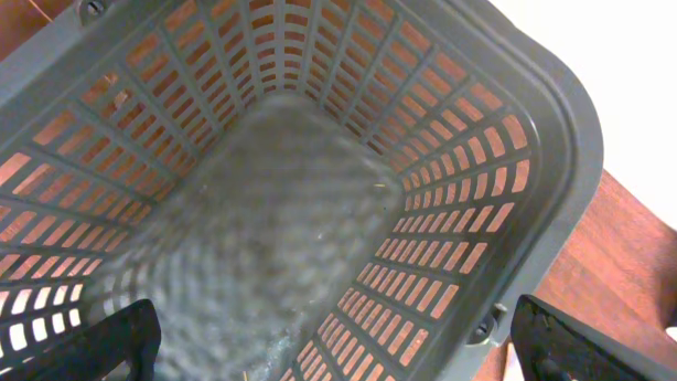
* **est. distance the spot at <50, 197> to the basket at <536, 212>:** 340 mm.
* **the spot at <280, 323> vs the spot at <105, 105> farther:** The spot at <280, 323>.
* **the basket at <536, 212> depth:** 226 mm.
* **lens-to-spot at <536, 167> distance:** 248 mm.
